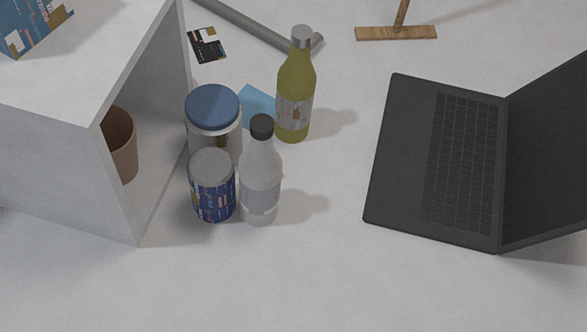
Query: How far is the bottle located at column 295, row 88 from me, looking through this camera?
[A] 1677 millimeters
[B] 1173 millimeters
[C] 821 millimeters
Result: C
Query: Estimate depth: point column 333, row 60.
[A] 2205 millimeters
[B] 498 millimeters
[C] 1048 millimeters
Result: C
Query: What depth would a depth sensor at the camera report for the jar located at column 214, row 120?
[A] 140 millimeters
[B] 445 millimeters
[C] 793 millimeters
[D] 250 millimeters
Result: C
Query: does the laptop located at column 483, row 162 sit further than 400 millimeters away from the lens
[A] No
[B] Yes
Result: B
